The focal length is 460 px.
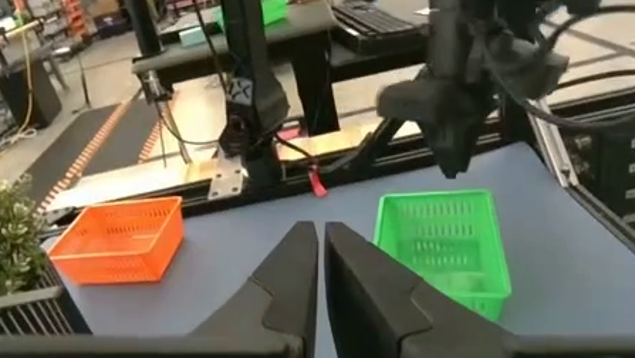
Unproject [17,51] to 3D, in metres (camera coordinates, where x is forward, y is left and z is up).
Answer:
(3.652, 2.555, 1.082)

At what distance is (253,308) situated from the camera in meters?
0.064

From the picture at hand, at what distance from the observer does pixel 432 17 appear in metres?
0.397

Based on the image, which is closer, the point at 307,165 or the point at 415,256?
the point at 415,256

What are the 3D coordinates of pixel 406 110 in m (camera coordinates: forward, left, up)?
(0.372, -0.070, 0.055)

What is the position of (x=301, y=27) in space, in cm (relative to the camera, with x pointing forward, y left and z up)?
(94.2, 3.4, 31.4)

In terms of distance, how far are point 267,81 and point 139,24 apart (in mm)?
534

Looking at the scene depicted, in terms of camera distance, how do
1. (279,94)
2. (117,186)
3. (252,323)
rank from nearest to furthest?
(252,323)
(279,94)
(117,186)

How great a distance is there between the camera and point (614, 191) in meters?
0.698

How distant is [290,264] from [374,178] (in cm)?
58.7

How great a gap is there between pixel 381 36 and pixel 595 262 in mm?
619

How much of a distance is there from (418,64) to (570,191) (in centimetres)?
48.5

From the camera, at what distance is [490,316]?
40.0 cm

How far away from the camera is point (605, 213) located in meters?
0.518

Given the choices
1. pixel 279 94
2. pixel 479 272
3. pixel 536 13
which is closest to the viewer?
pixel 536 13

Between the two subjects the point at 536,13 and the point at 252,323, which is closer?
the point at 252,323

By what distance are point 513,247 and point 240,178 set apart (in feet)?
1.261

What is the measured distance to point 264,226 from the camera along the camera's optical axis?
615 millimetres

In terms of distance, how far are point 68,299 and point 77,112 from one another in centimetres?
391.9

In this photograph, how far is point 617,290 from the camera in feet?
1.421

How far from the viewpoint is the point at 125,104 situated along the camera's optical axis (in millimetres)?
3635

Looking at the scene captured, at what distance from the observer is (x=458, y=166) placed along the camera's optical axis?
1.464 feet
